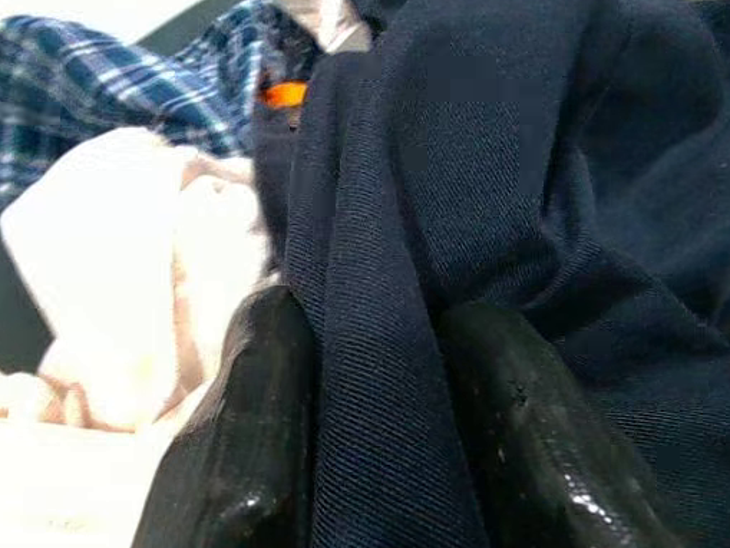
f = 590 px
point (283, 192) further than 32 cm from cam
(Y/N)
N
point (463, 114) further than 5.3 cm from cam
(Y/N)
Y
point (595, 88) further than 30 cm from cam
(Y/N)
N
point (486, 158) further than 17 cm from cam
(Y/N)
N
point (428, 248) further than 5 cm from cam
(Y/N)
Y
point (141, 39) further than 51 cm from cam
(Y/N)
N
